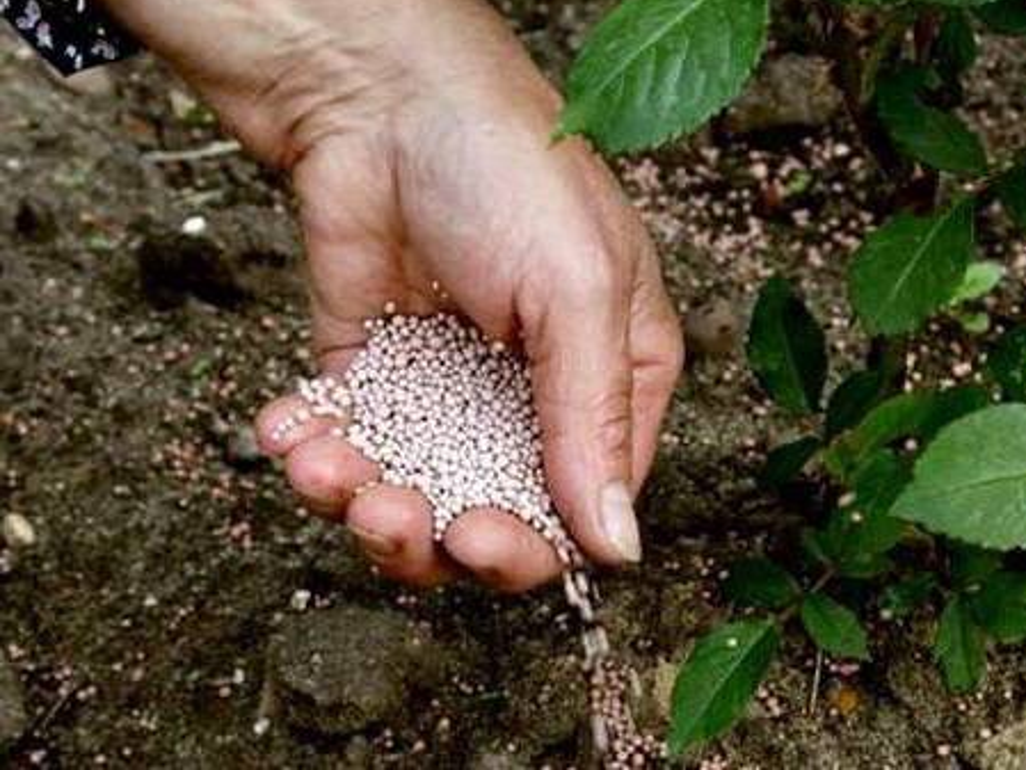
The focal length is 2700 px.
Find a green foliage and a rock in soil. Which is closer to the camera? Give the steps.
Green foliage: pixel (666, 60), depth ≈ 52.4 cm
Rock in soil: pixel (350, 668), depth ≈ 71.0 cm
Compare the depths: 52.4 < 71.0
Closer to the camera: green foliage
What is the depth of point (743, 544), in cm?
73.6
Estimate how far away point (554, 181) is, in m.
0.666
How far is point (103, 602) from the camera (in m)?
0.755
